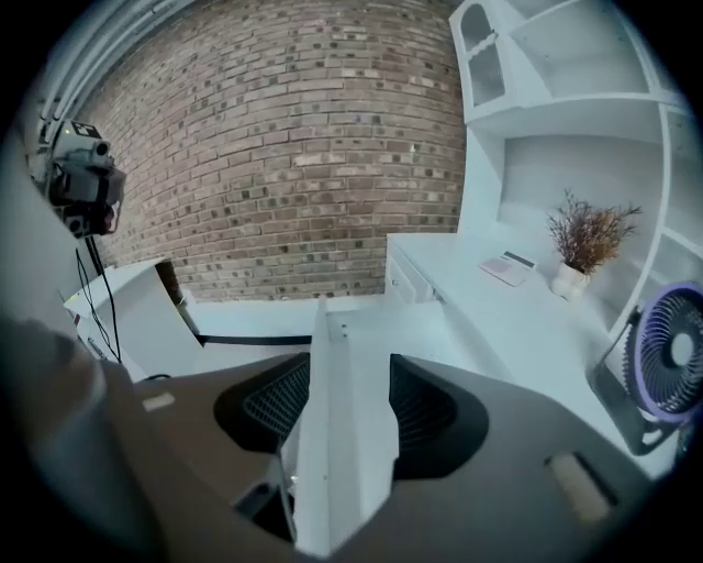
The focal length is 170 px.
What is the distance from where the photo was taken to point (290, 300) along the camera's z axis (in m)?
0.972

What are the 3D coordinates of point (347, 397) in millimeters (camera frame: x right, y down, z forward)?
(-8, 213, 253)

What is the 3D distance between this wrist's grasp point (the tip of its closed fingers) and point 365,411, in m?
0.214

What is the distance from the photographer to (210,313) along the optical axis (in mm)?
968

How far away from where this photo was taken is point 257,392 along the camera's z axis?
0.147 feet

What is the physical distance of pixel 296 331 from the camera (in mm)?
1059

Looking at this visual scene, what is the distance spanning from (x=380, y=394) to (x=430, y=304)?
22.2 centimetres

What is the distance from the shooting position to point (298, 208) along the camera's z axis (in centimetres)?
73.1

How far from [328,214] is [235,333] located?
1.086 meters

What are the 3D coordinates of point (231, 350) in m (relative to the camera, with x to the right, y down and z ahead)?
(-0.920, 0.561, 1.033)

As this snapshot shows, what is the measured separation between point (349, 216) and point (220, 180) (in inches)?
26.48

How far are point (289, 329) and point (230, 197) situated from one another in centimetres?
85.9

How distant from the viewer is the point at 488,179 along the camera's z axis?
58.1cm

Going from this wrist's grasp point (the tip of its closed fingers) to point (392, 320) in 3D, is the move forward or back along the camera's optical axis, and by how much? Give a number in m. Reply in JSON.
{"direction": "forward", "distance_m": 0.249}

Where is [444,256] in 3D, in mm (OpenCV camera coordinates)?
(287, -61, 477)

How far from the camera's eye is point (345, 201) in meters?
0.738

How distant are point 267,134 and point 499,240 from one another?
1.126 meters

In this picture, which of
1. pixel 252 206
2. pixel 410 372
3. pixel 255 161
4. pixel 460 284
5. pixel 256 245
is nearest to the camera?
pixel 410 372

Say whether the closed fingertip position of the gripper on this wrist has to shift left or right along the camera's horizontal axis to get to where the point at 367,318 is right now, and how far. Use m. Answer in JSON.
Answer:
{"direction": "right", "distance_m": 0.039}

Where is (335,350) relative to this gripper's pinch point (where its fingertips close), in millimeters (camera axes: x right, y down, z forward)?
(-30, 109, 239)

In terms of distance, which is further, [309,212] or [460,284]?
[309,212]

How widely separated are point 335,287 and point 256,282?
47.2 cm

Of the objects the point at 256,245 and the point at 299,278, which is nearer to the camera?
the point at 256,245

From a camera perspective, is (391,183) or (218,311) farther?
(218,311)

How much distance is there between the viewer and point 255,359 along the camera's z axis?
0.998 meters

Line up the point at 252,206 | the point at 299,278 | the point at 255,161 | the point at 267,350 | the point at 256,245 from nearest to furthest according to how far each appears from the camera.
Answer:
the point at 255,161, the point at 252,206, the point at 256,245, the point at 299,278, the point at 267,350

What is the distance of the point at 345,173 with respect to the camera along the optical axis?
0.675 meters
